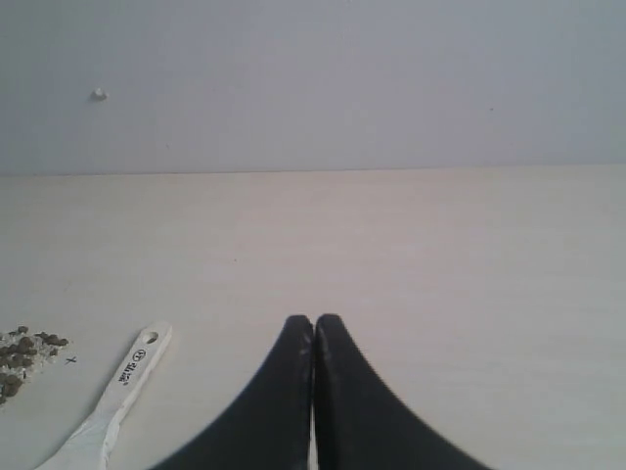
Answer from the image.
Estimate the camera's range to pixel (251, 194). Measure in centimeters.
65.9

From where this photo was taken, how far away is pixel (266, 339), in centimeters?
41.1

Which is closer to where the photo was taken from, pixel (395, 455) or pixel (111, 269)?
pixel (395, 455)

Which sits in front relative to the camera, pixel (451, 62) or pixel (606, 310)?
pixel (606, 310)

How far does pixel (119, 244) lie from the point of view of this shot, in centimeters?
57.1

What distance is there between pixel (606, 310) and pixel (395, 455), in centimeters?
41.7

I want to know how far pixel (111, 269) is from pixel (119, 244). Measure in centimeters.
5.2

